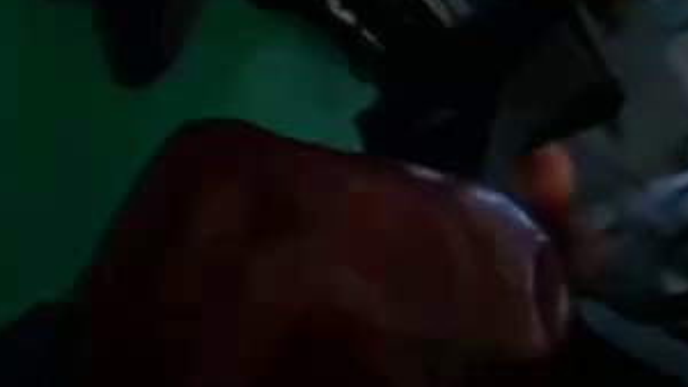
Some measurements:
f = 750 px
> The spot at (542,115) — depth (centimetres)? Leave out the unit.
20.7
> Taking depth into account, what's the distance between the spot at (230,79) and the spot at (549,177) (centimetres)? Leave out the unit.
25.5
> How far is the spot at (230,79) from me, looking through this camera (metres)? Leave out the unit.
0.473
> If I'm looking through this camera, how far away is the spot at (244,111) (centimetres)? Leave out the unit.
46.8
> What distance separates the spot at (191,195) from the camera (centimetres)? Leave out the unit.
9.2
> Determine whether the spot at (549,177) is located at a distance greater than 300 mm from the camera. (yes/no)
yes
